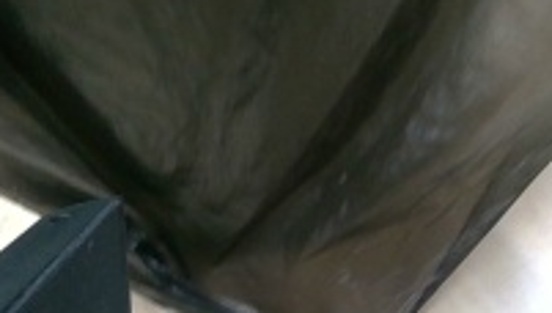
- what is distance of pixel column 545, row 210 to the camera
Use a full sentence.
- The z-distance from the camera to pixel column 545, row 210 is 201mm.
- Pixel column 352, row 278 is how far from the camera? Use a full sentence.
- Seen from the camera, pixel column 352, row 278 lies at a depth of 172mm.
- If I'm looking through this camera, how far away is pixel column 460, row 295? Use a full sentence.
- Relative to the camera, pixel column 460, row 295 sits at a depth of 186mm.
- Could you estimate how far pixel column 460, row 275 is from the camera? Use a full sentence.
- From the viewpoint of this photo, pixel column 460, row 275 is 190mm away.
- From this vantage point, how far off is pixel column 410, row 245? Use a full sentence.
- Looking through the camera, pixel column 410, row 245 is about 168mm away.
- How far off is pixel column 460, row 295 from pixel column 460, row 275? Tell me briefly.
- Straight-line distance, pixel column 460, row 275 to pixel column 460, row 295: 7mm.
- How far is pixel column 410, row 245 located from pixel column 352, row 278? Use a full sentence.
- A string stretched from pixel column 410, row 245 to pixel column 352, row 278 would measure 19mm.
